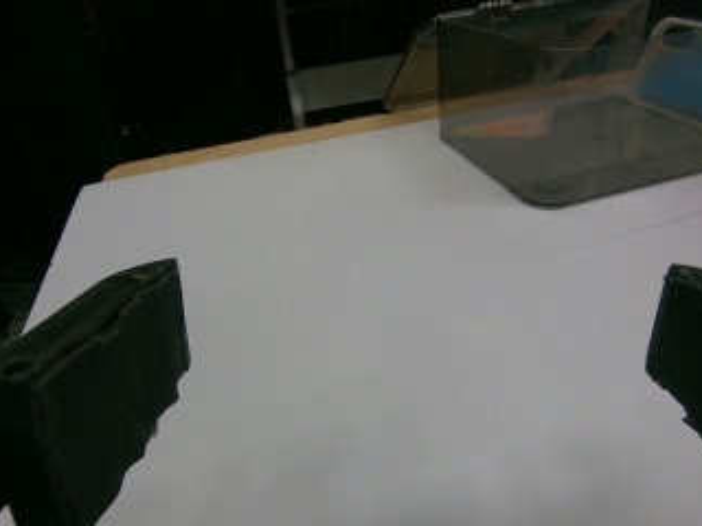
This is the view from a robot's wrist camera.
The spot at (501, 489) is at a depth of 16.1 cm.
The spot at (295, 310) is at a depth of 25.3 cm.
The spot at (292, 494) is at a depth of 17.0 cm.
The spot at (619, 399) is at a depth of 18.4 cm.
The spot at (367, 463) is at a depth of 17.6 cm.
